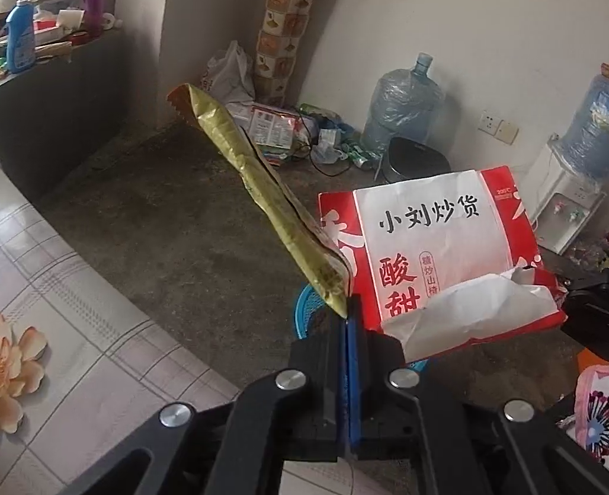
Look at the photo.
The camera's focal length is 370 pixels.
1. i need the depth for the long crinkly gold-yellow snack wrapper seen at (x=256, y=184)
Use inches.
roughly 4.9 in
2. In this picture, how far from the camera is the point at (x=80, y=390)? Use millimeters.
roughly 205 mm
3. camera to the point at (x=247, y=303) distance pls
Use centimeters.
roughly 84.7 cm
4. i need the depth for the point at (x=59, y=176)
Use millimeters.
roughly 947 mm
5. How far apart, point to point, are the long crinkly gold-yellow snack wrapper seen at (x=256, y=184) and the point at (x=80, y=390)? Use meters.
roughly 0.204 m
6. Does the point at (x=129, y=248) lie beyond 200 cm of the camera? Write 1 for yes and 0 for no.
0
